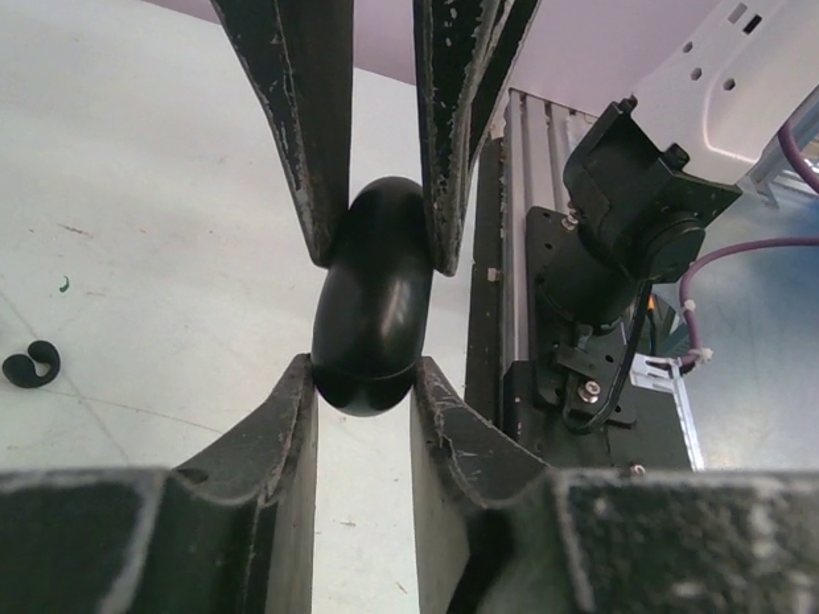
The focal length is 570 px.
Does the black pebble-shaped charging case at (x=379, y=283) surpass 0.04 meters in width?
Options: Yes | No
No

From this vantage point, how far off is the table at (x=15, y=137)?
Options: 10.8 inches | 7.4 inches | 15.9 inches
15.9 inches

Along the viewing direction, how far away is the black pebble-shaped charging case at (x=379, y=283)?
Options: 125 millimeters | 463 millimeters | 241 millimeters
125 millimeters

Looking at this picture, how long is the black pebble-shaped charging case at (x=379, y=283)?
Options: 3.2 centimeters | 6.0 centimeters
6.0 centimeters

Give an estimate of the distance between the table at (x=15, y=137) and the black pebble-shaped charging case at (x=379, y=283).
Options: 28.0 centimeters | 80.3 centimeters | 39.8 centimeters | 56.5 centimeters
39.8 centimeters

